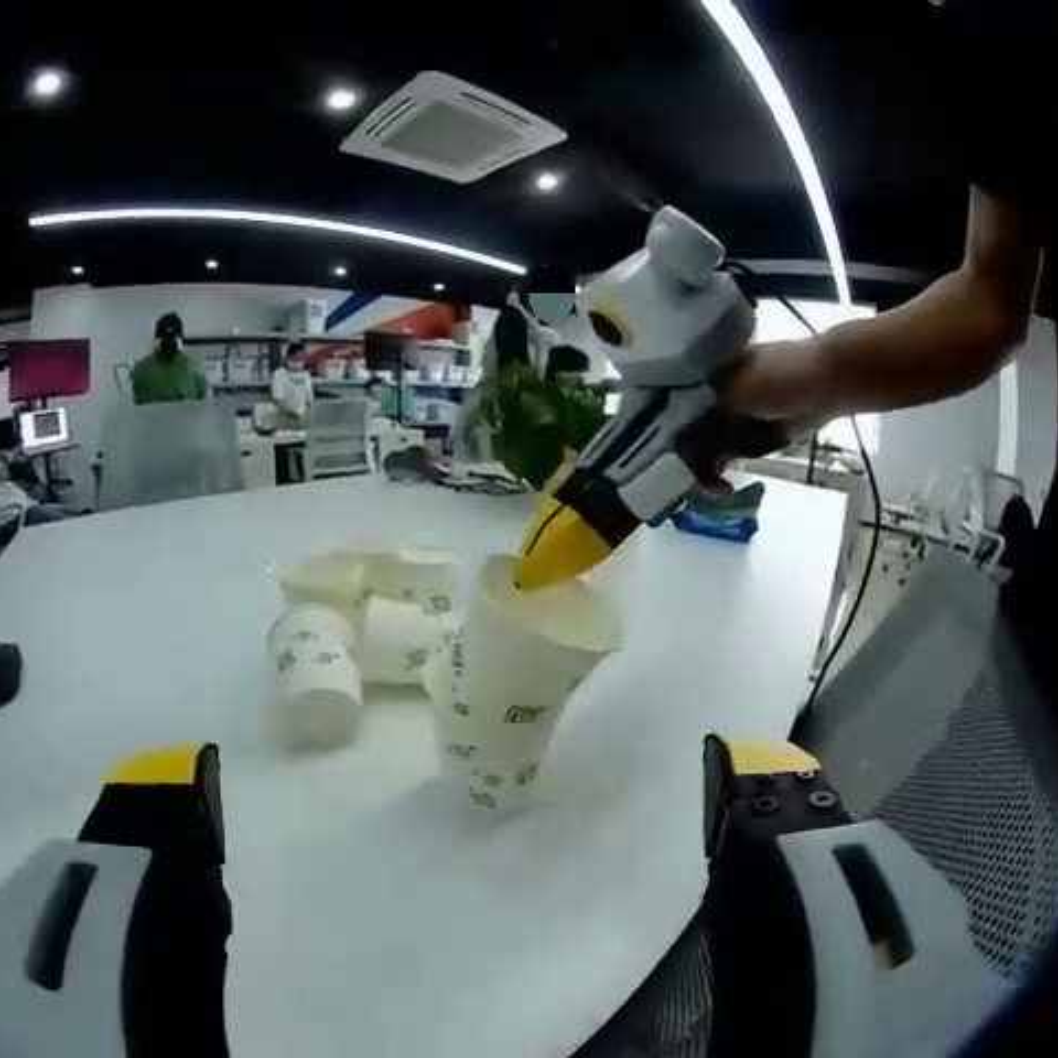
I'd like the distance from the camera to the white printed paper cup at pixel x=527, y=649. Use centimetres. Estimated at 18.5 centimetres.
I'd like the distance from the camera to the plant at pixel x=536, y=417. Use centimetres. Estimated at 83.7 centimetres.
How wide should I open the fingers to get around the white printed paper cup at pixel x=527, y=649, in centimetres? Probably around 6.1 centimetres.
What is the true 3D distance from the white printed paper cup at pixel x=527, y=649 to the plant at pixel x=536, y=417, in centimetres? Around 70.8 centimetres.
